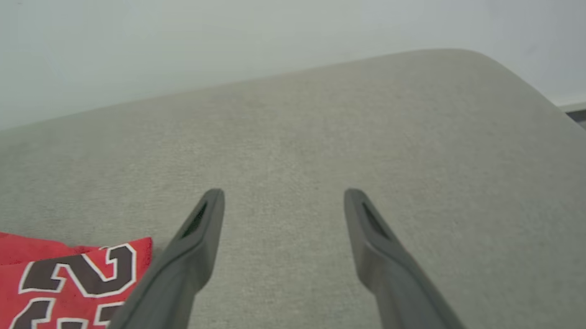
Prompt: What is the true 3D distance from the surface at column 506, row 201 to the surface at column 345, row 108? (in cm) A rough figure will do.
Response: 19

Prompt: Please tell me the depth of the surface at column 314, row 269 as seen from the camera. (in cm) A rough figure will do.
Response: 23

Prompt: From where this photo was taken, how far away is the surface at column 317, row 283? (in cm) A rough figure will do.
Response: 22

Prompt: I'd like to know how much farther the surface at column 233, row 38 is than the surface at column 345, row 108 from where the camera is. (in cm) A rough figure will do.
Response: 23

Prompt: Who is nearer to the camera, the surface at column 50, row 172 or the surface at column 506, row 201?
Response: surface at column 506, row 201

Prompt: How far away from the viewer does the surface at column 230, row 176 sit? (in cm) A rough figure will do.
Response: 30

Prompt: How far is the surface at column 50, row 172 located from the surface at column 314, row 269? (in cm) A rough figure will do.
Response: 35

